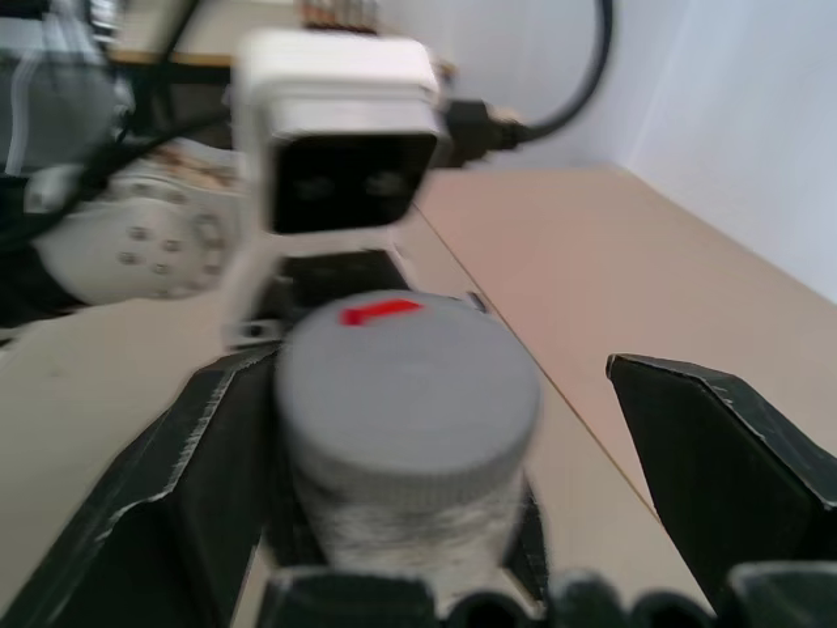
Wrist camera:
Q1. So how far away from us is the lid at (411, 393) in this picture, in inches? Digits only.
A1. 3.3

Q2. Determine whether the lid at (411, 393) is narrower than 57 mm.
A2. yes

